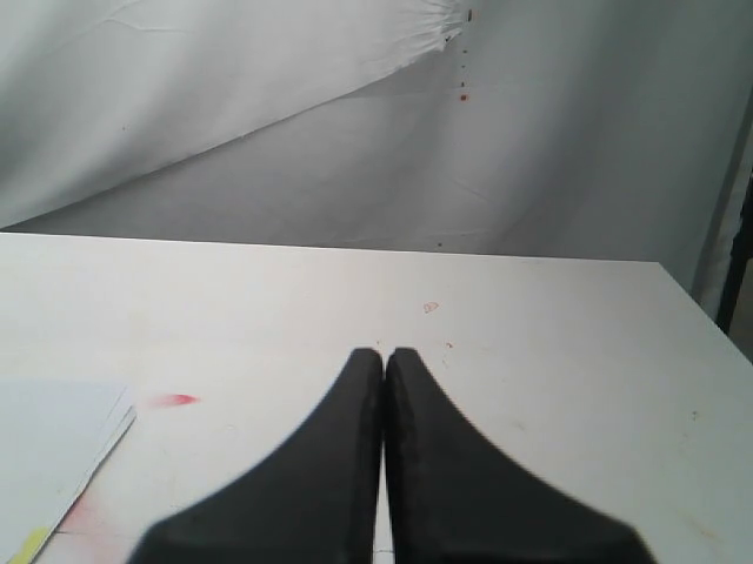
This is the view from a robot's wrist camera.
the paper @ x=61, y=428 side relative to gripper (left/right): Left
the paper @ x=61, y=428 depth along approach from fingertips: 9.2 in
